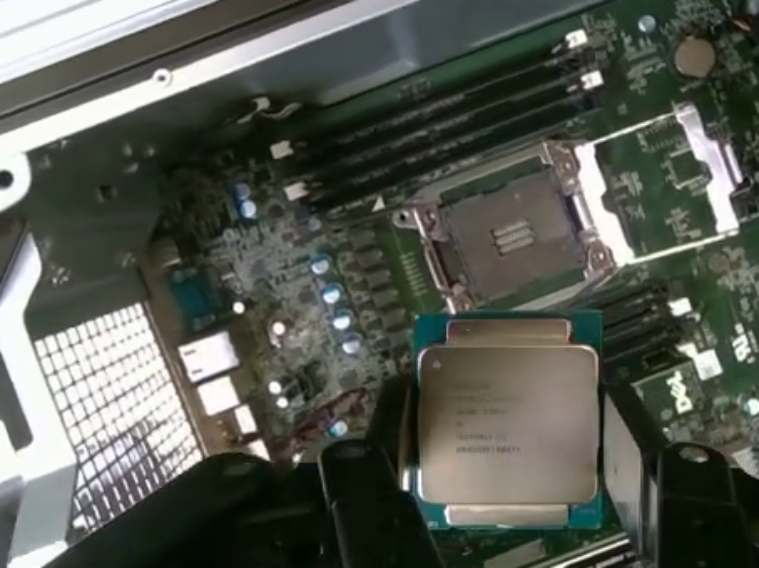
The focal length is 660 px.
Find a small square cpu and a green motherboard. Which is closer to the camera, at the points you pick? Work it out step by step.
Small square cpu: pixel (510, 401), depth: about 15.3 cm
Green motherboard: pixel (584, 161), depth: about 31.3 cm
Comparison: 15.3 < 31.3
Closer: small square cpu
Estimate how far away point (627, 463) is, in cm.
12.9
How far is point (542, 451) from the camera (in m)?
0.153
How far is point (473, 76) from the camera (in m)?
0.319
